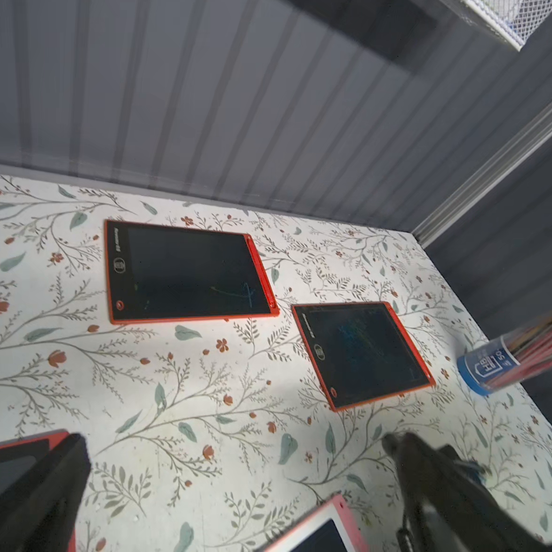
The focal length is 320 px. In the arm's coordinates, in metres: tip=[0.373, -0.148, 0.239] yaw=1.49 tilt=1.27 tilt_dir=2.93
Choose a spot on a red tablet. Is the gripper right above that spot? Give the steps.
Red tablet: at (179, 274)
Where the gripper would land: (127, 539)
Gap right in the image ≈ 0.004 m
Gap up in the image ≈ 0.253 m
Image right, in the arm's axes = (cos(yaw), sin(yaw)) = (cos(1.49), sin(1.49)) = (0.081, 0.997)
Image up, in the arm's axes = (-sin(yaw), cos(yaw)) = (-0.997, 0.081)
Move = gap right * image right + gap up * image up = 0.004 * (0.081, 0.997) + 0.253 * (-0.997, 0.081) = (-0.252, 0.024) m
Goal = tip + move = (0.373, -0.148) + (-0.252, 0.024) = (0.121, -0.124) m
Length of the move = sqrt((-0.252)^2 + 0.024^2) = 0.253 m
Lined up (within 0.02 m)? 0.253 >= 0.02, so no
